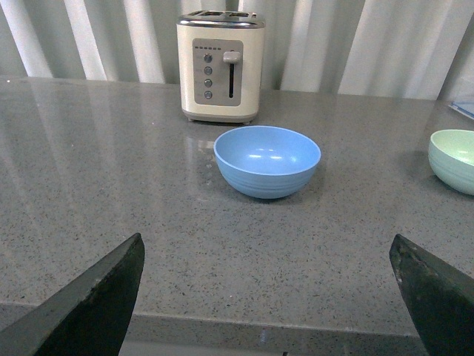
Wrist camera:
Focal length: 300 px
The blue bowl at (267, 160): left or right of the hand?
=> right
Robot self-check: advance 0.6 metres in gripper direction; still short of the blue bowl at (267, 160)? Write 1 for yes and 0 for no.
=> 0
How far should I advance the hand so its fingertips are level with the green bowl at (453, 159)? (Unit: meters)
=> 0.263
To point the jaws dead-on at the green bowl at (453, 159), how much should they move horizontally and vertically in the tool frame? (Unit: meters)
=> right by 0.271 and down by 0.093
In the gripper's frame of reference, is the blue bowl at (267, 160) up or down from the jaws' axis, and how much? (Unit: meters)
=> down by 0.122
